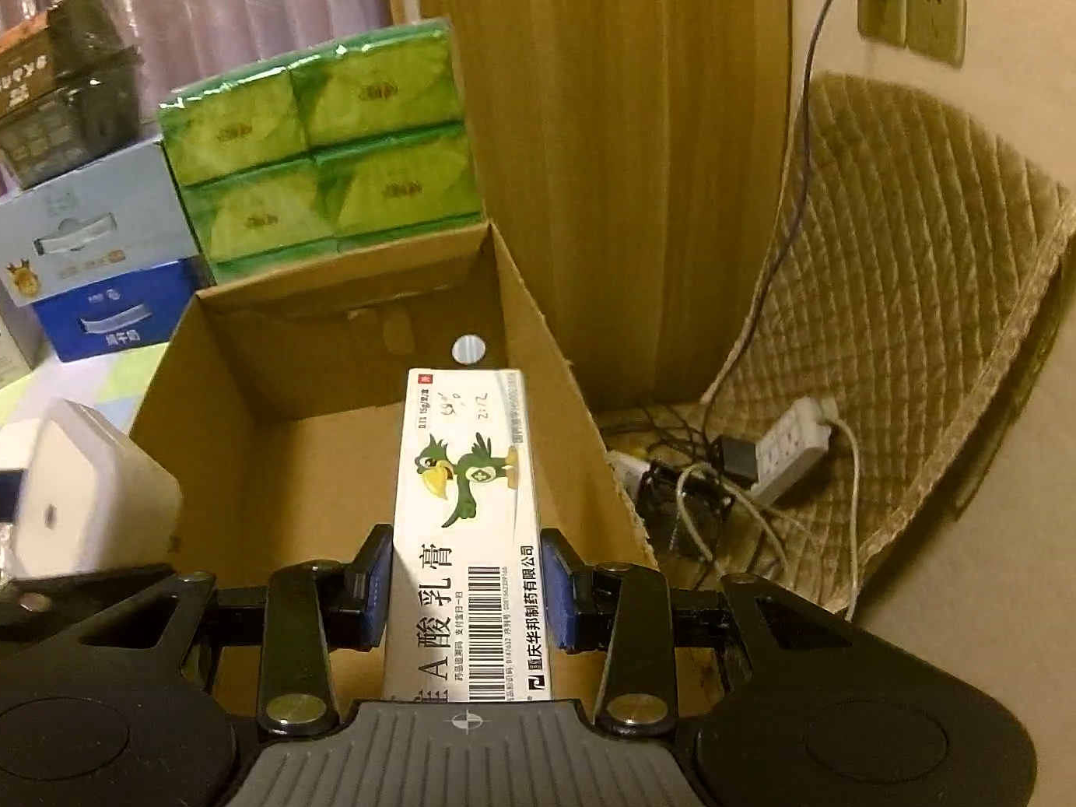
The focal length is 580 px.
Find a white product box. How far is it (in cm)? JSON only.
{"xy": [465, 630], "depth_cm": 11.8}
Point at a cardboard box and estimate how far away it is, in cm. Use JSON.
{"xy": [106, 219], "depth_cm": 47.9}
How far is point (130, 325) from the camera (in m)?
0.56
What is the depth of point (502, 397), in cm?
16.7
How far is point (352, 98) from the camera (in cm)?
42.2
